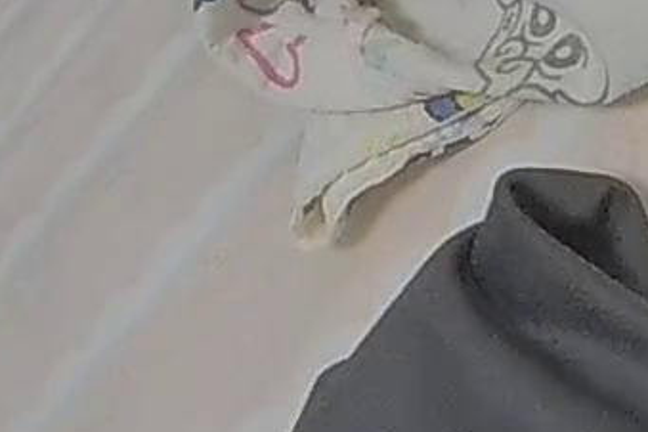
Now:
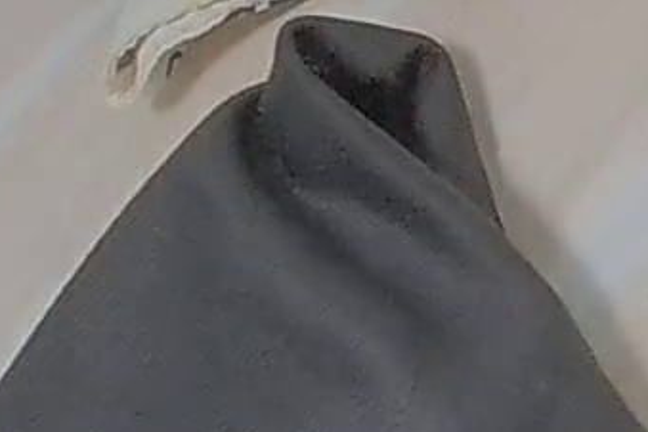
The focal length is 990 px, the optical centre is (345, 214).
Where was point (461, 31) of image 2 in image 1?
[636, 167]
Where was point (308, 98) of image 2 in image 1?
[526, 242]
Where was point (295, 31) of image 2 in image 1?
[509, 183]
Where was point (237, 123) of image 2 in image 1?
[456, 266]
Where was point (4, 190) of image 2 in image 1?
[190, 325]
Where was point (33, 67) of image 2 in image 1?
[202, 207]
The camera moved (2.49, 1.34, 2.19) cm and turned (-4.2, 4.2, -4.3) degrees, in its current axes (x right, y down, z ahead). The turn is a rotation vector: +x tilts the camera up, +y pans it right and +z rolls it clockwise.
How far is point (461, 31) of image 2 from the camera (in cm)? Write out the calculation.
In image 1: (636, 167)
Lens distortion: small
Corrected for the turn = (636, 167) rotated by (4.2, -4.2, 4.3) degrees = (565, 115)
Parallax in x = 565 - 461 = 104 px
Pixels from centre = 565 - 345 = 220 px
Depth = (focal length * move right - pixels from centre * move ahead) / parallax = (990 * 2.49 - 220 * 2.19) / 104 = (2465.1 - 481.8) / 104 = 1983.3 / 104 = 19.1 cm
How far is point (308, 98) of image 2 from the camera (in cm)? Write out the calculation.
In image 1: (526, 242)
Lens distortion: small
Corrected for the turn = (526, 242) rotated by (4.2, -4.2, 4.3) degrees = (452, 180)
Parallax in x = 452 - 308 = 144 px
Pixels from centre = 452 - 345 = 107 px
Depth = (focal length * move right - pixels from centre * move ahead) / parallax = (990 * 2.49 - 107 * 2.19) / 144 = (2465.1 - 234.33) / 144 = 2230.77 / 144 = 15.5 cm
